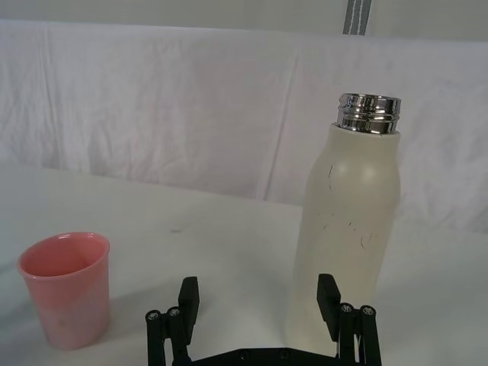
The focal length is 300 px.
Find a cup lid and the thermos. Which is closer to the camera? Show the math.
Cup lid: pixel (67, 286), depth ≈ 23.1 cm
Thermos: pixel (347, 229), depth ≈ 20.4 cm
Depths: 20.4 < 23.1
Closer: thermos
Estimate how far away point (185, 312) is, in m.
0.154
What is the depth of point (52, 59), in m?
0.651
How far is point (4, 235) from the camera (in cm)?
42.2
